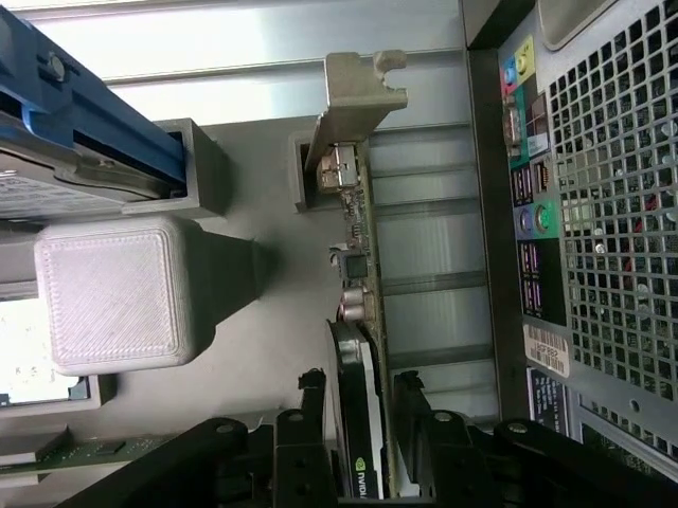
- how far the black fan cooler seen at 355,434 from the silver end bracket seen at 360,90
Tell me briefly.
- Best guess: 108 millimeters.
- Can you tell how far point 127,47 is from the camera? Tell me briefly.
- Estimated at 215 millimeters.
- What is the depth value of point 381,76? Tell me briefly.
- Looks like 95 millimeters.
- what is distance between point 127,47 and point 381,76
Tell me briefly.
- Roughly 183 millimeters.
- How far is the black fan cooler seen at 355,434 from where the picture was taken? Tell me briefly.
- 140 millimeters from the camera.
